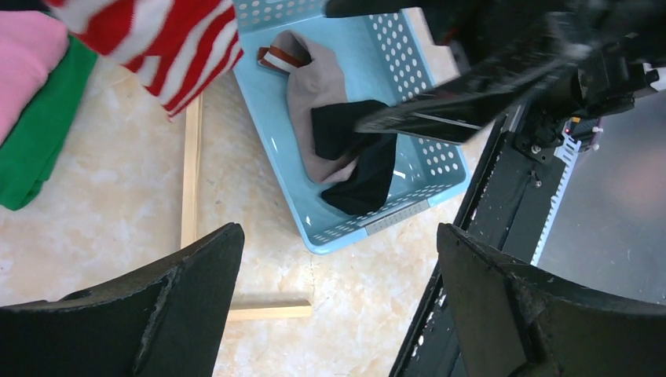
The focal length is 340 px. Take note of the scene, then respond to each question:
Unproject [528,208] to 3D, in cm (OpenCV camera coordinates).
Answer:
(28.4, 3.0, 50.5)

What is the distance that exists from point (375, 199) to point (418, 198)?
0.05 metres

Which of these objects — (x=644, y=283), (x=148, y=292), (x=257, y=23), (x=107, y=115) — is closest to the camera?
(x=148, y=292)

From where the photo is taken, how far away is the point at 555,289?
0.08 metres

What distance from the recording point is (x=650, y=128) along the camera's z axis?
58.5cm

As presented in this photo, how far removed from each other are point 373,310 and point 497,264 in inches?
14.45

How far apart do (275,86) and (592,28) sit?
1.129 ft

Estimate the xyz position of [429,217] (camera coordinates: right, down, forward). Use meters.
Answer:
(0.125, 0.039, 0.470)

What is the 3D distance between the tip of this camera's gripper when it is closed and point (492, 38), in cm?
15.0

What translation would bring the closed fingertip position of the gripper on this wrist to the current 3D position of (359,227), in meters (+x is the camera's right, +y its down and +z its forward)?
(0.022, 0.022, 0.217)

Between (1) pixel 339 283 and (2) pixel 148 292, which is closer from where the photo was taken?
(2) pixel 148 292

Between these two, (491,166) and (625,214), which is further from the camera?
(625,214)

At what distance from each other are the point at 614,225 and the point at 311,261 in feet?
1.64

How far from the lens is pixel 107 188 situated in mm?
373

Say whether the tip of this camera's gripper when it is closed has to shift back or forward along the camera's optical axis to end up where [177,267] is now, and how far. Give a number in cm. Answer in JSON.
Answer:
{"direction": "back", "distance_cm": 5.5}

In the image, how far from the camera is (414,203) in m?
0.38

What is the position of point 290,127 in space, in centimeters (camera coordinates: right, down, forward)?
(-6.0, -7.7, 42.9)

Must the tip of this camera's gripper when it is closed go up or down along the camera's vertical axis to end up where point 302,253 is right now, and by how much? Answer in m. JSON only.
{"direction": "down", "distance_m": 0.061}

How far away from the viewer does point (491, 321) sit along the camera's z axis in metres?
0.10

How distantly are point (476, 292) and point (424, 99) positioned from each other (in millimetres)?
124

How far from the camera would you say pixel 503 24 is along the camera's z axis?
0.19 m

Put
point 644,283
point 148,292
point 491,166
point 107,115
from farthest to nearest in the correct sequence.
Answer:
point 644,283 > point 491,166 > point 107,115 > point 148,292

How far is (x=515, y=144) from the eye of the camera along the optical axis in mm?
507

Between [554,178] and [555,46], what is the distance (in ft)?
1.45

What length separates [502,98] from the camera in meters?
0.19

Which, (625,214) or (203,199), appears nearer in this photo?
(203,199)

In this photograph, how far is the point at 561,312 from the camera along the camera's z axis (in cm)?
6.6
